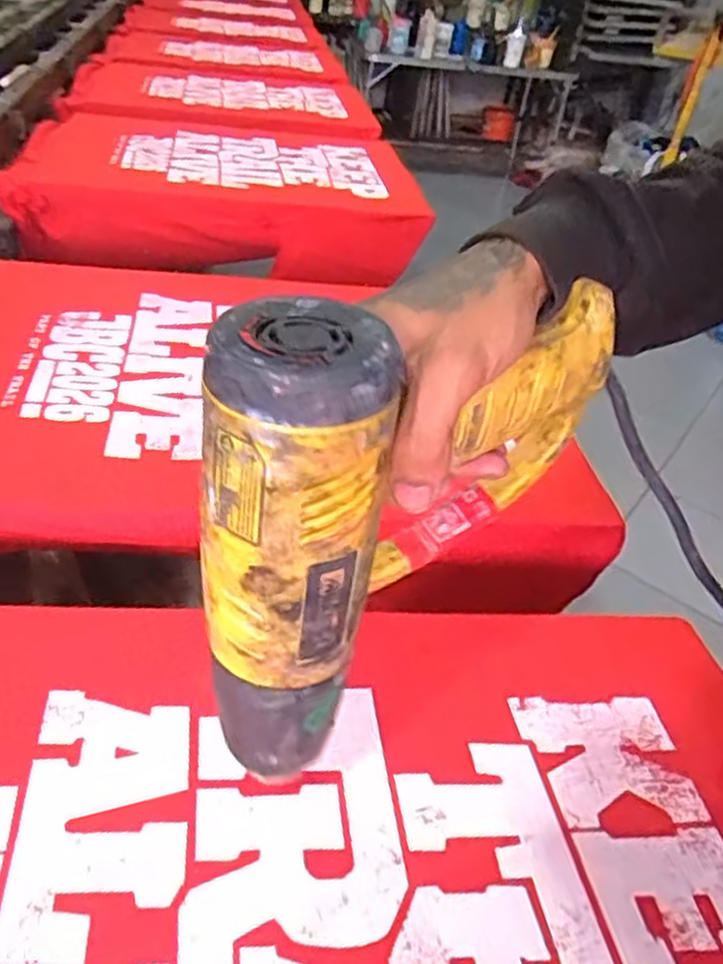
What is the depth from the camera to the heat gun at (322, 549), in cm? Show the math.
Edges: (290, 298), (290, 778)
Actual size parallel to the image plane ≈ 21.3 cm
Size in the image = 778 - 298 = 480 px
Focal length ≈ 740 px
Depth = focal length * actual size / size in the image = 740 * 21.3 / 480 = 32.8 cm
